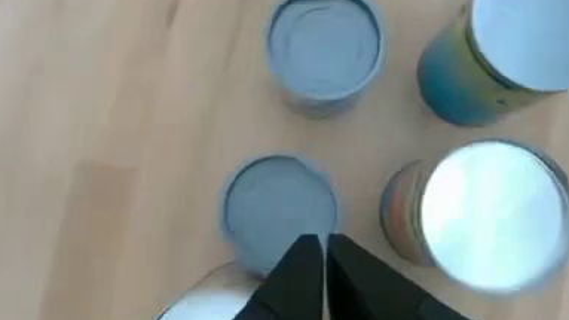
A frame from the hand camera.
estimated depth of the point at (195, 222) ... 33.6 centimeters
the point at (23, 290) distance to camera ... 33.8 centimeters
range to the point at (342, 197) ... 30.3 centimeters
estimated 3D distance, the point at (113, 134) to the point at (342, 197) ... 17.0 centimeters
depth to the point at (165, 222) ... 33.8 centimeters
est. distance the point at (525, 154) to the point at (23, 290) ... 33.3 centimeters
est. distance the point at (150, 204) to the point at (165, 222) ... 1.7 centimeters
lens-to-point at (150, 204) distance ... 34.0 centimeters
